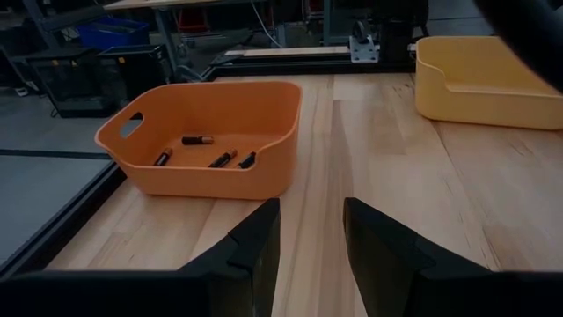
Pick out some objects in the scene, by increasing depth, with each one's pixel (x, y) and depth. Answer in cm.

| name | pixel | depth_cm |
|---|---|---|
| orange plastic bin | [228, 140] | 39.4 |
| yellow plastic bin | [463, 79] | 46.5 |
| black battery | [141, 69] | 213.7 |
| blue plastic bin | [91, 35] | 284.1 |

